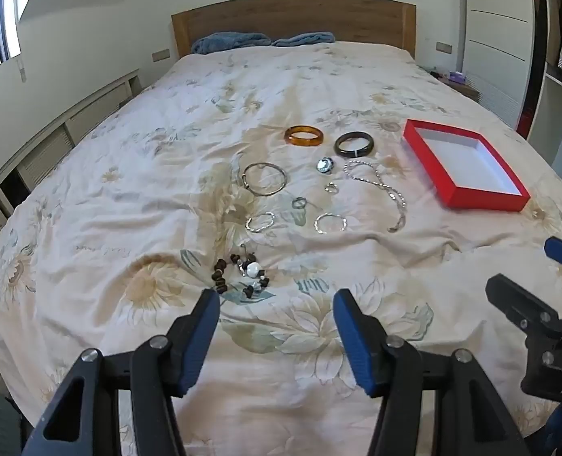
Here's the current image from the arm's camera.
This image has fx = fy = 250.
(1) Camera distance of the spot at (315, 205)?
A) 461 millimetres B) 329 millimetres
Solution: B)
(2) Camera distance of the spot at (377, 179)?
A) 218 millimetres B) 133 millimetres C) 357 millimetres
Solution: C)
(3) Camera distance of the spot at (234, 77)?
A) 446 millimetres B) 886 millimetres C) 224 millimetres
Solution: B)
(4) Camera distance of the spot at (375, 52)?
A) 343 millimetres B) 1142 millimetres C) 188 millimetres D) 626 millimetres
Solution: B)
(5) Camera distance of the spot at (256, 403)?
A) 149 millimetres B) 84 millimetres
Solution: A)
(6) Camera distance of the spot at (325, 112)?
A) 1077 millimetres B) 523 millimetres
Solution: B)
